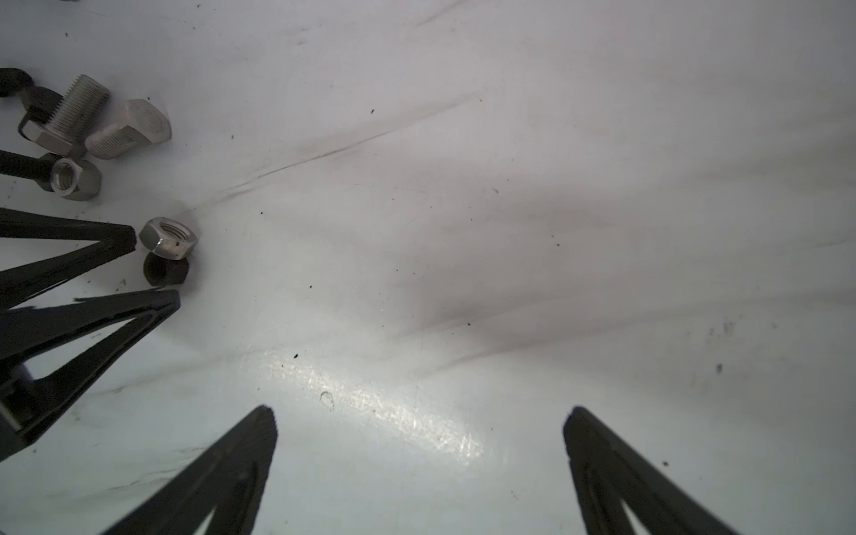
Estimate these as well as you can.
1. If I add a logo on one half, which half keeps it off the long silver hex-head bolt located at (141, 125), left or right?
Right
2. With columns numbered from the right edge, is the column shift that would bring the long silver hex-head bolt located at (141, 125) to the centre negative or positive?
Negative
3. Panning which way, left or right, would be a mistake if you want the silver screw located at (76, 114) centred in the shot?
Right
